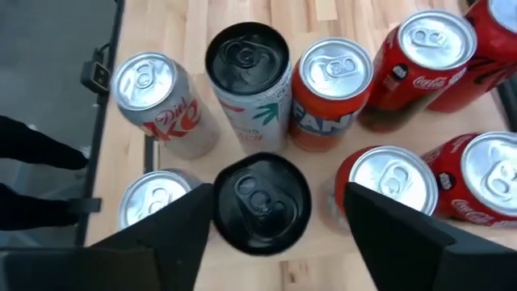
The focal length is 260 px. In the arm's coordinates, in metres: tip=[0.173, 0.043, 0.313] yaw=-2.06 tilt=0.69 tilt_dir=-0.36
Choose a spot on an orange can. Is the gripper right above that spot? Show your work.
Orange can: pixel (328, 92)
Going straight down, the gripper lands at: (282, 200)
Offset right in the picture ≈ 0.035 m
Offset up in the picture ≈ 0.082 m
Picture right, in the arm's axes = (cos(yaw), sin(yaw)) = (cos(-2.06), sin(-2.06)) = (-0.470, -0.883)
Picture up, in the arm's axes = (-sin(yaw), cos(yaw)) = (0.883, -0.470)
Move = offset right · picture right + offset up · picture up = 0.035 · (-0.470, -0.883) + 0.082 · (0.883, -0.470) = (0.056, -0.069) m
Goal = tip + move = (0.173, 0.043) + (0.056, -0.069) = (0.229, -0.026) m
Distance to move = √(0.056² + (-0.069)²) = 0.089 m
Lined up (within 0.02 m)? 0.089 ≥ 0.02, so no
